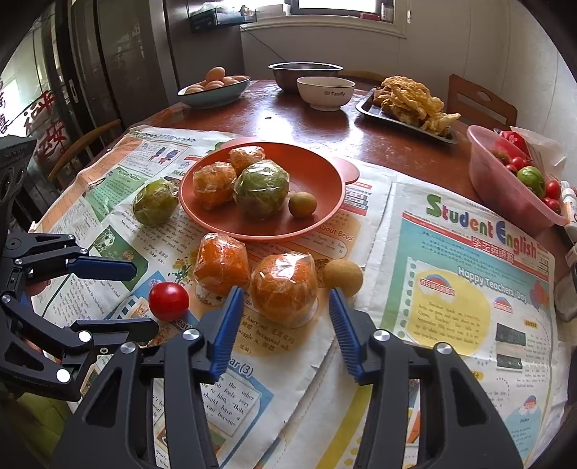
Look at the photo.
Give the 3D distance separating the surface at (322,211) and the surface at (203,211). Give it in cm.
About 10.6 cm.
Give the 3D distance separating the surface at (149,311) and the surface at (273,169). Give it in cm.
About 15.5 cm.
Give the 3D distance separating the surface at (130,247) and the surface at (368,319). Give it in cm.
About 21.6 cm.
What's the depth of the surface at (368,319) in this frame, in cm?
9.5 cm or so.
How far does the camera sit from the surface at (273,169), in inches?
Close to 7.1 in.
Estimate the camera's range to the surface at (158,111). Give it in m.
Close to 0.738 m.
